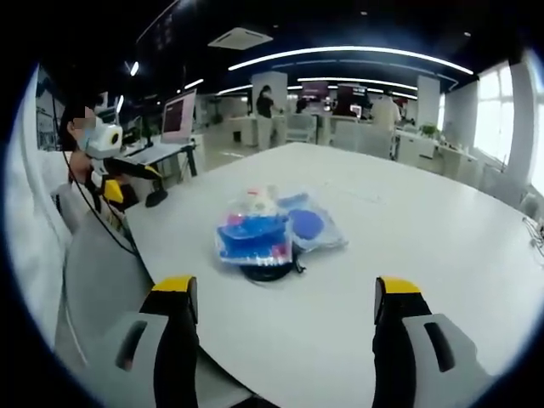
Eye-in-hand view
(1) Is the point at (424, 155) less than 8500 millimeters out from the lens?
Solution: Yes.
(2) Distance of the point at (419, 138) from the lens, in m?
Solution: Looks like 2.290 meters.
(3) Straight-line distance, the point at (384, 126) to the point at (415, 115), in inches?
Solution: Approximately 135.6 inches.
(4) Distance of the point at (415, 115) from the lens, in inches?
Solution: Around 153.7 inches.
